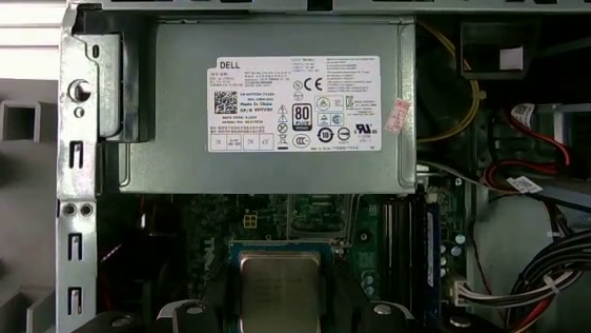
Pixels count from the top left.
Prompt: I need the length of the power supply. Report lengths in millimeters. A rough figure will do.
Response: 114 mm.

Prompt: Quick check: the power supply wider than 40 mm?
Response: Yes.

